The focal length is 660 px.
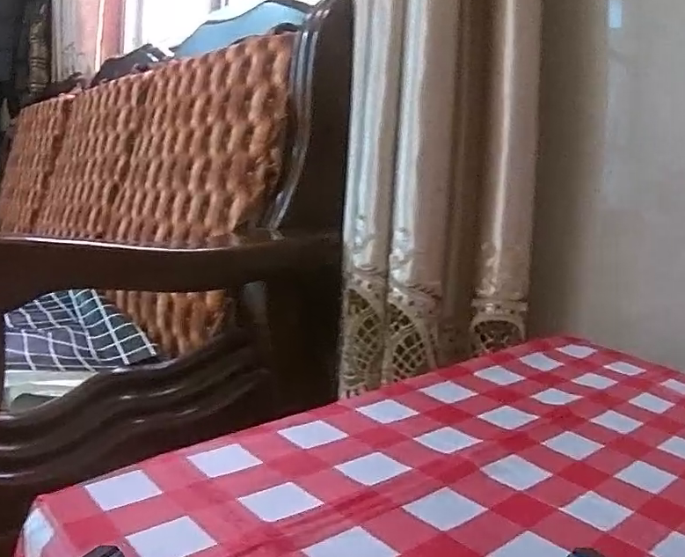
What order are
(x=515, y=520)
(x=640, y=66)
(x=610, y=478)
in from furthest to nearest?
(x=640, y=66), (x=610, y=478), (x=515, y=520)

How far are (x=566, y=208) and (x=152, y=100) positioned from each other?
30.43 inches

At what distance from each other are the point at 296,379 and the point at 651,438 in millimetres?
472

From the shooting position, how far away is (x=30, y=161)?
169.1cm

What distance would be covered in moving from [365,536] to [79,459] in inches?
17.56

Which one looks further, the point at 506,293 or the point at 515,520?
the point at 506,293

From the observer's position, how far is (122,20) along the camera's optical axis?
68.80 inches

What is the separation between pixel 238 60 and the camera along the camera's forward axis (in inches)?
36.10

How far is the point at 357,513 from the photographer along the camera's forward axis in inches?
12.17

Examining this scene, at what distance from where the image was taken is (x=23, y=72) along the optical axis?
1.822 meters

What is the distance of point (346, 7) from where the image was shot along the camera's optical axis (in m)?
0.775

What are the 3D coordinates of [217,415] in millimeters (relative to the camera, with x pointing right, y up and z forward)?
(-146, -158, 746)

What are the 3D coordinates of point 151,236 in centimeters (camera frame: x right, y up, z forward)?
(-29.4, 7.1, 99.0)

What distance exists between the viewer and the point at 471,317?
2.299 feet

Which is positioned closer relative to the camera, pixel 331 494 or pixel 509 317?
pixel 331 494

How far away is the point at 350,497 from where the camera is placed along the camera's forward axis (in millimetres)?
324

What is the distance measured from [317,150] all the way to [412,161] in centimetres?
18.1

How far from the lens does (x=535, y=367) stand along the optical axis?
1.794ft

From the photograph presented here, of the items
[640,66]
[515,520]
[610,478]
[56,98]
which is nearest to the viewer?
[515,520]

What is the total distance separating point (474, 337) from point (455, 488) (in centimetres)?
37.0

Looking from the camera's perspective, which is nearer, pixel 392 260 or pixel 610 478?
pixel 610 478

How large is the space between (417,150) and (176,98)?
0.556 m

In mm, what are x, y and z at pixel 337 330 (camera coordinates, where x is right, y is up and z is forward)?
(-7, -64, 812)
